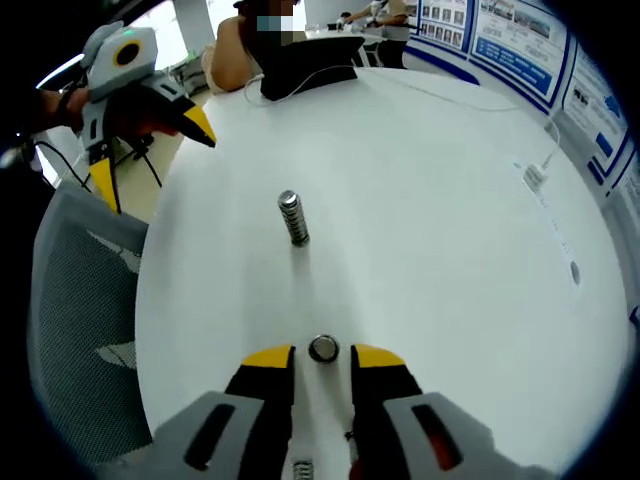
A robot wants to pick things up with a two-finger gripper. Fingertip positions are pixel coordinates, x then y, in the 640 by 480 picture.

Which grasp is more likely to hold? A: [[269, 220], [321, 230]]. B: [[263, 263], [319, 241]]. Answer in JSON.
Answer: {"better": "A", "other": "misses"}

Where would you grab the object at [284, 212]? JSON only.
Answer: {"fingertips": [[286, 240], [303, 206]]}

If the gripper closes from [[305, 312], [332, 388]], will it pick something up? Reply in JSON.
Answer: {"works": true}

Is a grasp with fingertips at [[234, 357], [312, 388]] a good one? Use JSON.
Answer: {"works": false, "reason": "misses"}

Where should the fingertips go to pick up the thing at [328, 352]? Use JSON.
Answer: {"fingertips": [[325, 317], [328, 376]]}

